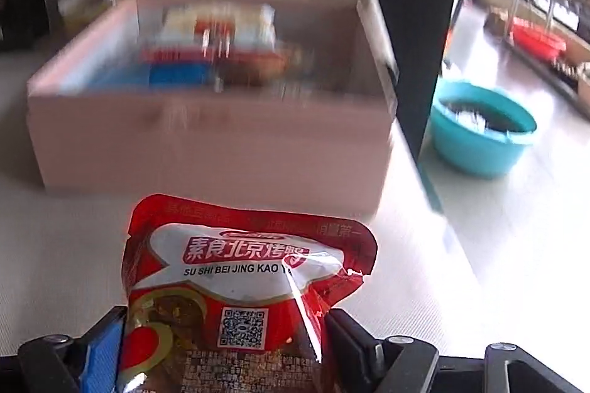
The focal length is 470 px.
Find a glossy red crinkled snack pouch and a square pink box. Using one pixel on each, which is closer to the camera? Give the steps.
Glossy red crinkled snack pouch: at (240, 316), depth ≈ 11.9 cm
Square pink box: at (209, 134), depth ≈ 23.1 cm
Compare the depths: 11.9 < 23.1
Answer: glossy red crinkled snack pouch
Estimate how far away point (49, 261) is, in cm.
23.2
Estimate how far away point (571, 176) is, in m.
1.267
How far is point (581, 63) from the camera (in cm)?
172.5
